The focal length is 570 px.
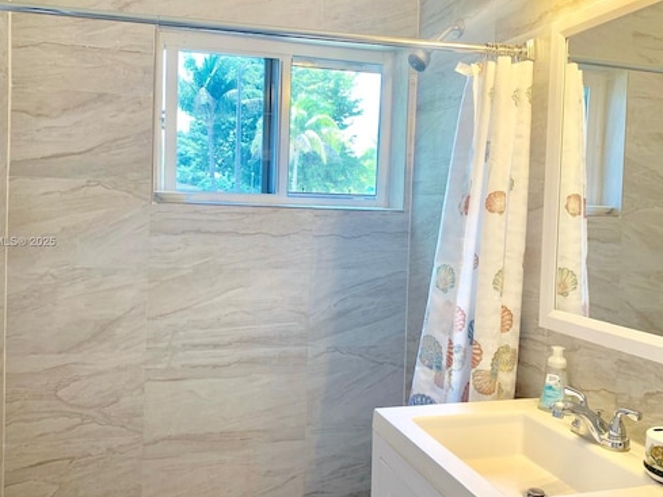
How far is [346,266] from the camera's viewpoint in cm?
233

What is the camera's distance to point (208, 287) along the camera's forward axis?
2183mm

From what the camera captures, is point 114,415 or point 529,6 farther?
point 114,415

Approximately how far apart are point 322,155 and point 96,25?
97 centimetres

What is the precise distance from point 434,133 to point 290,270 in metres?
0.77

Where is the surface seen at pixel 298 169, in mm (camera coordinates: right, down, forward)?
(-135, -326, 2367)

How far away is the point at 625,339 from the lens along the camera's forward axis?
1321 millimetres

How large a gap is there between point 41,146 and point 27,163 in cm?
7

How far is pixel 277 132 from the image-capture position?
2.31 meters

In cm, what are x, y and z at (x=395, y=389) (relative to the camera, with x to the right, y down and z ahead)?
(27, 59, 242)

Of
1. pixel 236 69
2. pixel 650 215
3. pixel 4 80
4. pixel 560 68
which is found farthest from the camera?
pixel 236 69

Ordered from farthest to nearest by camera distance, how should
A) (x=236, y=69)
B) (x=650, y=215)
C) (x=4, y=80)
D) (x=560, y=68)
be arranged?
(x=236, y=69) > (x=4, y=80) > (x=560, y=68) > (x=650, y=215)

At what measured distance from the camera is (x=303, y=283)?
7.48 ft

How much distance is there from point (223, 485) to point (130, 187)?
1201mm

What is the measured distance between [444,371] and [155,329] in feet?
3.55

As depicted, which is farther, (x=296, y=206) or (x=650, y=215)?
(x=296, y=206)

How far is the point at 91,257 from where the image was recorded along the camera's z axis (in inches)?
81.4

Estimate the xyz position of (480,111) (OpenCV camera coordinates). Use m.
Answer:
(0.43, -0.40, 1.68)

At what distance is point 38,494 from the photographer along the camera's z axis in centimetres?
206

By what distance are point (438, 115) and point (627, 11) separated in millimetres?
899

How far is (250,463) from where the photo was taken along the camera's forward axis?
2.26 metres

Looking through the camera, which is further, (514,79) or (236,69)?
(236,69)

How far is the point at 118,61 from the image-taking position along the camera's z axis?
2.06 metres
